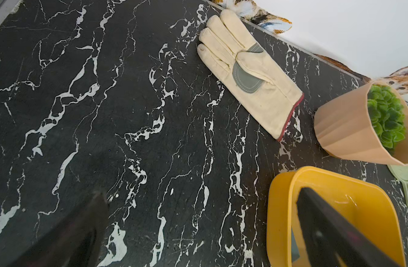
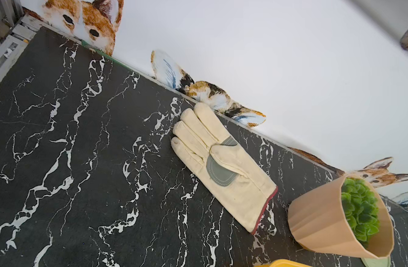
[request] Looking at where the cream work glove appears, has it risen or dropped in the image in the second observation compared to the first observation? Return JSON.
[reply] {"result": "dropped"}
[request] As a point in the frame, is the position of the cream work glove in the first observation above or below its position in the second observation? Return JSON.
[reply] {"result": "above"}
